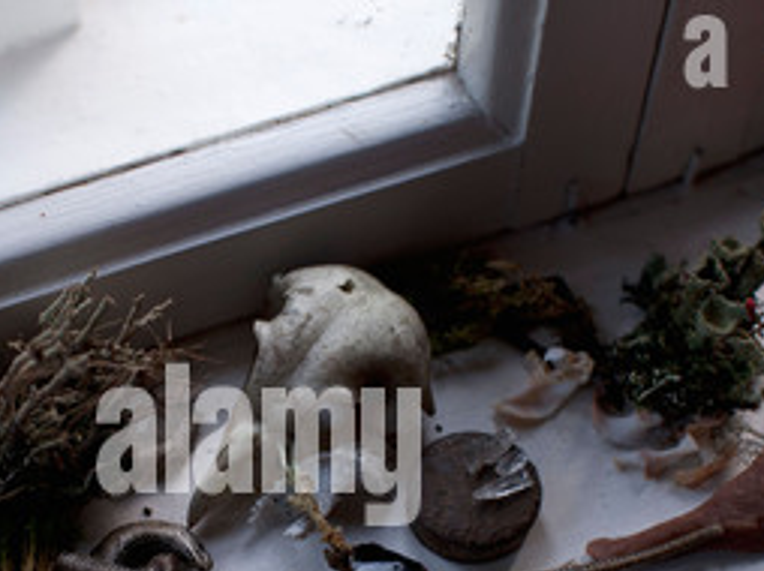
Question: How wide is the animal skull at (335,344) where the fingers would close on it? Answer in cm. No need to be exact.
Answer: 4 centimeters

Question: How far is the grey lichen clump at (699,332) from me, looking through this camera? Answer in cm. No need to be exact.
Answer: 48 centimeters

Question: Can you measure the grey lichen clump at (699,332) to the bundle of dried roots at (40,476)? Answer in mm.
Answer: 164 millimeters

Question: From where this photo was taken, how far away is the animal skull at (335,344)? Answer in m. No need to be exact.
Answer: 0.47 meters

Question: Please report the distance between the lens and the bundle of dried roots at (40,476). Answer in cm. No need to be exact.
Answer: 47 centimeters

